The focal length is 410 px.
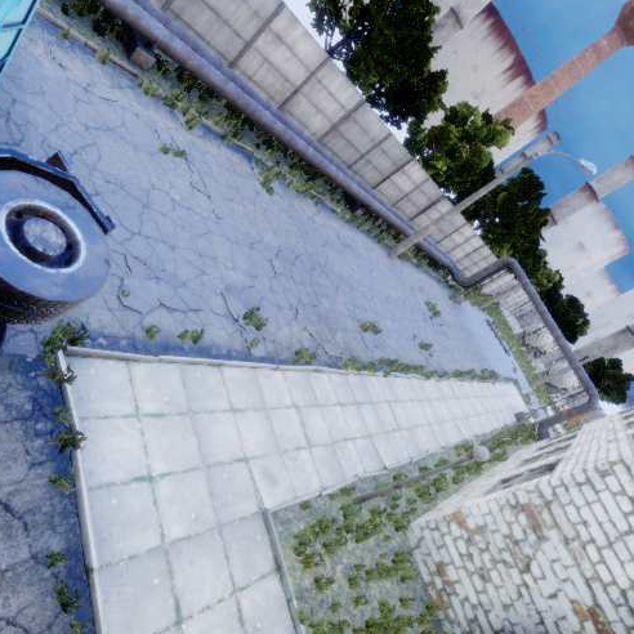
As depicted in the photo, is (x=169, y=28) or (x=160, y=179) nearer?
(x=160, y=179)

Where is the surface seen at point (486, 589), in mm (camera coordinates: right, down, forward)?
(4038, 6484, 9283)

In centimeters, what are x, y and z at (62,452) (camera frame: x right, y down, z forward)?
(-329, 178, 544)

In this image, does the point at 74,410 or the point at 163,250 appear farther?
the point at 163,250

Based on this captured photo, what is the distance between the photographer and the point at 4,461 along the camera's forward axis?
5.07 metres

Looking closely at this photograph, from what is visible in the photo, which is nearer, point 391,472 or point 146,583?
point 146,583

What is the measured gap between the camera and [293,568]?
7345mm

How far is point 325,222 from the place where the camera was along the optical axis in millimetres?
18414

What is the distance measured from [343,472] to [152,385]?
5.19 meters

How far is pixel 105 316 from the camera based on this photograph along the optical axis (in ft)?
23.8

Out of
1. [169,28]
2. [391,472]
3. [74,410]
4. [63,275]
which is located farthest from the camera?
[169,28]

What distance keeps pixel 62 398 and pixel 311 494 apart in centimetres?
502

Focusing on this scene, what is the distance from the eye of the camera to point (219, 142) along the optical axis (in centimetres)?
1433

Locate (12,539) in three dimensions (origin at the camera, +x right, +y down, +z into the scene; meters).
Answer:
(-3.44, 2.53, 4.72)

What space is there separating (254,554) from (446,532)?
18.1 ft

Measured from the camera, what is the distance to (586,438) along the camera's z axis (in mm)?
14774

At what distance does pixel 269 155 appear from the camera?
16.2 metres

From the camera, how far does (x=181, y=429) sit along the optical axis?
282 inches

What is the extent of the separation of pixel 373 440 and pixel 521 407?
25.3 m

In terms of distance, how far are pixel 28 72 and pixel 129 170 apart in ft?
8.06

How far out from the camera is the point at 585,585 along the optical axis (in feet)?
26.9

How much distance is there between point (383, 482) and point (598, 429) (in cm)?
1138

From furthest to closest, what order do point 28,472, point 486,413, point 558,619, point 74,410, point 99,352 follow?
point 486,413, point 558,619, point 99,352, point 74,410, point 28,472
